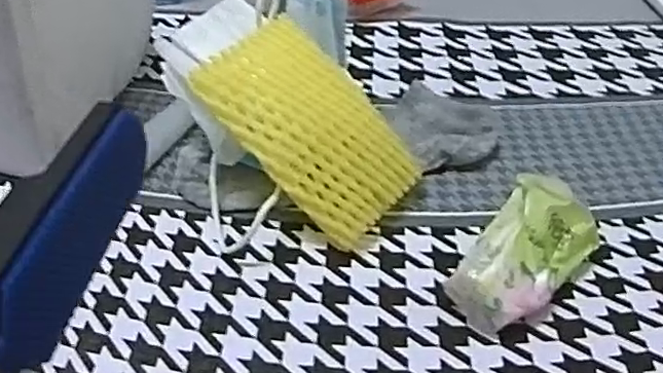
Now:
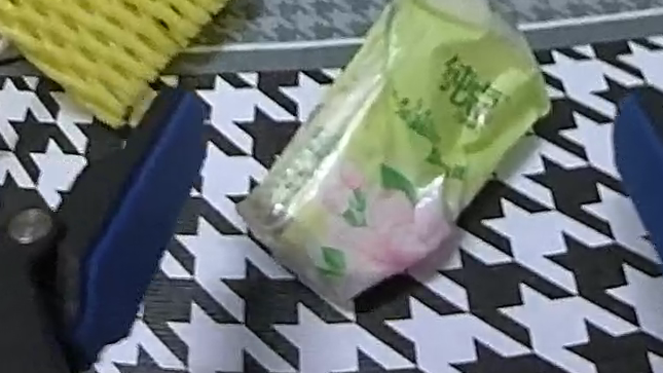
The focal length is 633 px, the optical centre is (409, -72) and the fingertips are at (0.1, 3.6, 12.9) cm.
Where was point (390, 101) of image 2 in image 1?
[525, 231]
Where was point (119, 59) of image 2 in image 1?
[354, 211]
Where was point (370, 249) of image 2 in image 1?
[515, 300]
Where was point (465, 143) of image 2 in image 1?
[557, 257]
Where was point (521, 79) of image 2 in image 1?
[586, 228]
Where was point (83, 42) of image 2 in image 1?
[335, 200]
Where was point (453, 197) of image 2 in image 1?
[552, 282]
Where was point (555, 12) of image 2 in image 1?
[600, 202]
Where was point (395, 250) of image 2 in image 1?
[527, 302]
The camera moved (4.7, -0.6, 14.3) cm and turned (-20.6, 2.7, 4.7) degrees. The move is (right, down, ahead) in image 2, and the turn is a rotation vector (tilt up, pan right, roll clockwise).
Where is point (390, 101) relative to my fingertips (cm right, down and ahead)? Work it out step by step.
Same point in image 1: (525, 231)
Lens distortion: too large to triangulate
Estimated depth ≈ 12.8 cm
Right of the camera = (x − centre x) × depth / focal length = (390 − 409) × 12.8 / 633 = -0.4 cm
Down from the camera = (y − centre y) × depth / focal length = (101 − (-72)) × 12.8 / 633 = 3.5 cm
From the fingertips = (right, down, depth) − fingertips = (-0.4, 3.5, 12.8) − (0.1, 3.6, 12.9) = (-0.5, -0.1, -0.1) cm
Is that point where the fingertips would close? yes
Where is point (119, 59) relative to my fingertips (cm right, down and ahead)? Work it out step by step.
Same point in image 1: (354, 211)
Lens distortion: too large to triangulate
Estimated depth ≈ 15.6 cm
Right of the camera ≈ -7.9 cm
Down from the camera ≈ 3.5 cm
From the fingertips = (right, down, depth) − fingertips = (-7.9, 3.5, 15.6) − (0.1, 3.6, 12.9) = (-8.0, -0.1, 2.7) cm
Is that point where the fingertips would close? no
